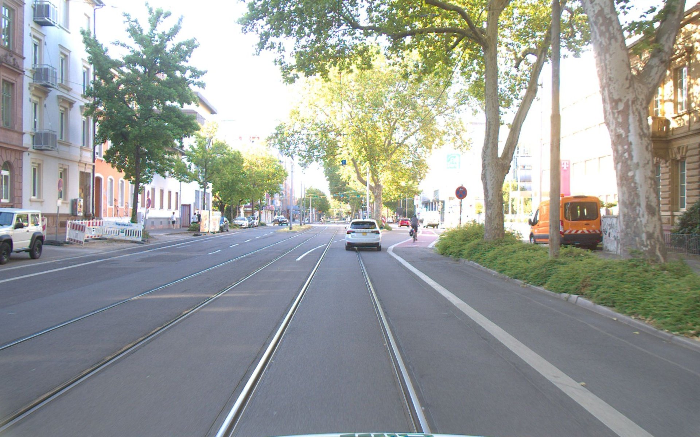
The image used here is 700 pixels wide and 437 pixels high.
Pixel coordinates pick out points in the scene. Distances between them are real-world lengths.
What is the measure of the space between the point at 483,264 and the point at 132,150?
24.1 meters

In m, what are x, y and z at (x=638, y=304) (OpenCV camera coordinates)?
(4.39, 1.33, 9.15)

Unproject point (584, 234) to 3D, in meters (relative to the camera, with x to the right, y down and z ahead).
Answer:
(10.39, 0.83, 26.66)

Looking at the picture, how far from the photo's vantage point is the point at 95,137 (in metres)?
40.6

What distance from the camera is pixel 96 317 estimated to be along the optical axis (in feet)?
29.1

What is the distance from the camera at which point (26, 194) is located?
31.6 metres

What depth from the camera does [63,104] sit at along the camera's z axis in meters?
35.9

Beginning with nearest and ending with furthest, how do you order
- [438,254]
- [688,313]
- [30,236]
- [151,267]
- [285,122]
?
[688,313]
[151,267]
[30,236]
[438,254]
[285,122]

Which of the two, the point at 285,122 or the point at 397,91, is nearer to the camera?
the point at 397,91

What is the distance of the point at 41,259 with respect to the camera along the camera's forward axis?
2145 centimetres

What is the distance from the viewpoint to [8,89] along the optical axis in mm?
30499

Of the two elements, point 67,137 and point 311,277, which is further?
point 67,137

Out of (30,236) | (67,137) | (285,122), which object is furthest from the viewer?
(285,122)

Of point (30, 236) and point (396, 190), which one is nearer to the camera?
point (30, 236)

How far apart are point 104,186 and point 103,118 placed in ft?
25.7

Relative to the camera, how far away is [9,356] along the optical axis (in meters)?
6.37

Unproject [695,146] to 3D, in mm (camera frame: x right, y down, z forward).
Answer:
(15042, -2897, 26106)

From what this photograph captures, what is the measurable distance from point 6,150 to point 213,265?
18.0m

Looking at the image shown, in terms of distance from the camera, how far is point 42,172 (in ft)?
110

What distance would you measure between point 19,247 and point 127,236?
13.3m

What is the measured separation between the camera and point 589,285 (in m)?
11.0

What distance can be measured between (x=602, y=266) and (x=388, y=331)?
5.35 m

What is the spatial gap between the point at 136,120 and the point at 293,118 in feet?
106
